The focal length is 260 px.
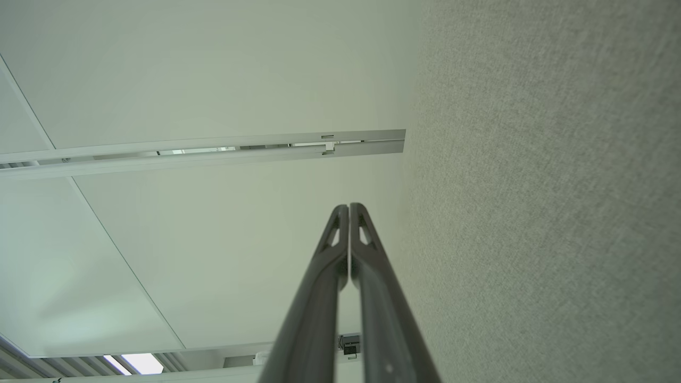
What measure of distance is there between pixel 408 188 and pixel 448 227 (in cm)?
13.6

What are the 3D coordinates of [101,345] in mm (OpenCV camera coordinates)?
(-1208, 777, 1253)

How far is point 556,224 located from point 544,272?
3.1 centimetres

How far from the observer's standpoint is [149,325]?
1186mm

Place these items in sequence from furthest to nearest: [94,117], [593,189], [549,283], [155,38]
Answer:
1. [94,117]
2. [155,38]
3. [549,283]
4. [593,189]

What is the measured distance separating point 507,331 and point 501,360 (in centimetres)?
2.8

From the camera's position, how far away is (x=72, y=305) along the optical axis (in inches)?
42.24

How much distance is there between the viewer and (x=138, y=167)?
752mm

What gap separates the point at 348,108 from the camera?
2.330 feet

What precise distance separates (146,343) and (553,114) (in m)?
1.76

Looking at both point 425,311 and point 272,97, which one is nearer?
point 425,311

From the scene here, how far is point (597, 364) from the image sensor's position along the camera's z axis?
12.2cm

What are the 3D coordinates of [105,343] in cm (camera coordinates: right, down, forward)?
(-118.5, 76.2, 124.9)

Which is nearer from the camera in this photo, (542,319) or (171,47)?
(542,319)

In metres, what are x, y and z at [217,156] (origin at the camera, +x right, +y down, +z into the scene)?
(-0.354, -0.097, 0.744)

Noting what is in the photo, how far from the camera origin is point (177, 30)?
58.4 centimetres

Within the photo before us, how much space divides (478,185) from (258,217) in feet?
2.58

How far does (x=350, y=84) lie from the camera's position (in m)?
0.68

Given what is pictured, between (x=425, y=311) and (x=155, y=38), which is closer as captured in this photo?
(x=425, y=311)

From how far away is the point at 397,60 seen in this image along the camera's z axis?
653 millimetres

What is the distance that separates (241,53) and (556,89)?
0.66 meters

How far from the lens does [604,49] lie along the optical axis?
11.1cm

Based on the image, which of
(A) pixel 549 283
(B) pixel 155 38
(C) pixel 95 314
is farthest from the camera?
(C) pixel 95 314
